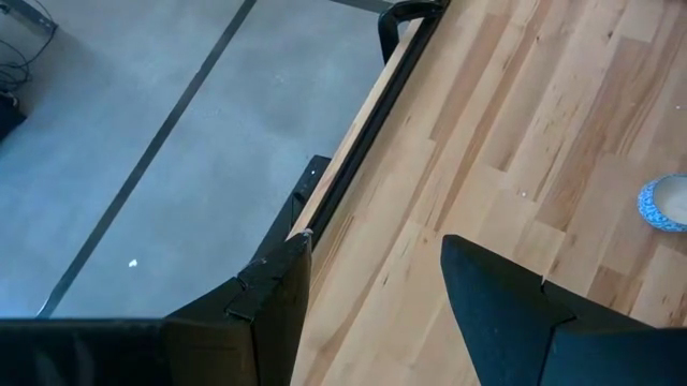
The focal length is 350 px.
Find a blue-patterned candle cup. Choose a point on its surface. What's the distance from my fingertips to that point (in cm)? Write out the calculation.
Where the fingertips would meet: at (377, 256), depth: about 11.0 cm
Blue-patterned candle cup: at (661, 199), depth: about 37.9 cm
Forward = object depth - fingertip depth = 37.9 - 11.0 = 26.9 cm
Right of the fingertips: about 33.9 cm
Down from the fingertips: about -1.5 cm
Total distance = sqrt(forward^2 + right^2 + down^2) = sqrt(26.9^2 + 33.9^2 + (-1.5)^2) = 43.3 cm
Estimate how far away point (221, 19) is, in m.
1.935
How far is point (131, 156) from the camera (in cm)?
180.1
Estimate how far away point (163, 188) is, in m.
1.685
